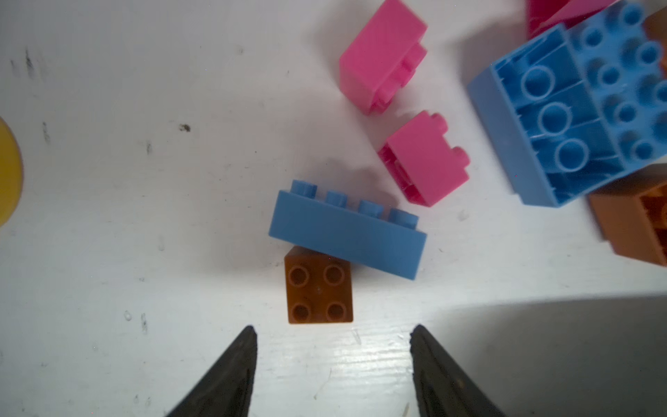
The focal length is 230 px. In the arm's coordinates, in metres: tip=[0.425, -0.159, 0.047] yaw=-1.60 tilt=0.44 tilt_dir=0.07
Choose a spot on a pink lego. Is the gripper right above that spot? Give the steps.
Pink lego: at (378, 63)
Going straight down, the gripper lands at: (332, 321)
Gap right in the picture ≈ 0.019 m
Gap up in the picture ≈ 0.103 m
Picture right, in the arm's axes = (cos(yaw), sin(yaw)) = (cos(-1.60), sin(-1.60)) = (-0.029, -1.000)
Picture up, in the arm's axes = (-sin(yaw), cos(yaw)) = (1.000, -0.029)
Move = gap right × picture right + gap up × picture up = 0.019 × (-0.029, -1.000) + 0.103 × (1.000, -0.029) = (0.102, -0.022) m
Goal = tip + move = (0.425, -0.159) + (0.102, -0.022) = (0.527, -0.181) m
Distance to move = √(0.102² + (-0.022)²) = 0.104 m
Lined up (within 0.02 m)? 0.104 ≥ 0.02, so no
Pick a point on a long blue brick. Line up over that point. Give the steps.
Long blue brick: at (318, 225)
Going straight down, the gripper lands at: (332, 321)
Gap right in the picture ≈ -0.005 m
Gap up in the picture ≈ 0.043 m
Picture right, in the arm's axes = (cos(yaw), sin(yaw)) = (cos(-1.60), sin(-1.60)) = (-0.029, -1.000)
Picture up, in the arm's axes = (-sin(yaw), cos(yaw)) = (1.000, -0.029)
Move = gap right × picture right + gap up × picture up = -0.005 × (-0.029, -1.000) + 0.043 × (1.000, -0.029) = (0.043, 0.004) m
Goal = tip + move = (0.425, -0.159) + (0.043, 0.004) = (0.468, -0.155) m
Distance to move = √(0.043² + 0.004²) = 0.043 m
Lined up before the move (within 0.02 m)? 0.043 ≥ 0.02, so no
